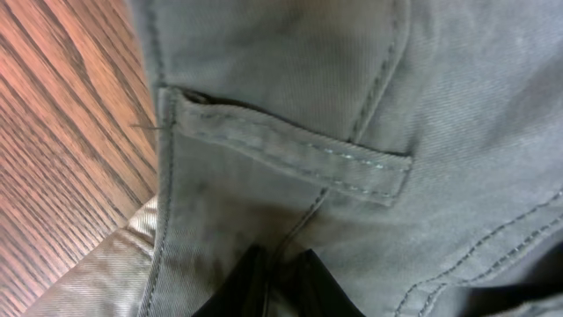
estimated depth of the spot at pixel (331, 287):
66 millimeters.
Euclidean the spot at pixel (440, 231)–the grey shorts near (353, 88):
71 millimeters.
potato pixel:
Not found.
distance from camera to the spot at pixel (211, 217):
106 millimeters.
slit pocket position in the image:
(290, 144)
